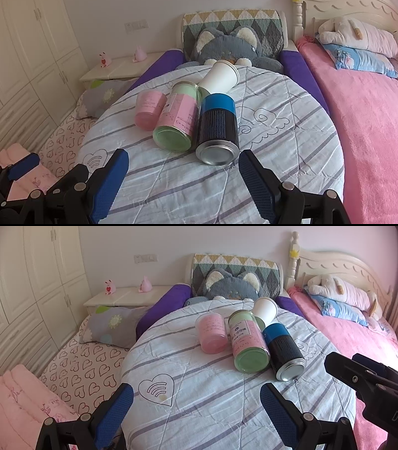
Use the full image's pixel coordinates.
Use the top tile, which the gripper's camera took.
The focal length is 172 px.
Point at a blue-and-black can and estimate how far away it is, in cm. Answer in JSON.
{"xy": [218, 129], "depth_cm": 23.7}
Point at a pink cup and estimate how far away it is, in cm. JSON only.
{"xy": [149, 108], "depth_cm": 32.9}
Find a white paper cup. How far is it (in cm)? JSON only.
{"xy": [219, 79], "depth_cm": 36.5}
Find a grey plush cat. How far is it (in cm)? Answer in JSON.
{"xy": [230, 47], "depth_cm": 89.6}
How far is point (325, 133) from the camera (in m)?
0.236
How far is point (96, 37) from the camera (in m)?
1.604
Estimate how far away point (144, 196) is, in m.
0.235
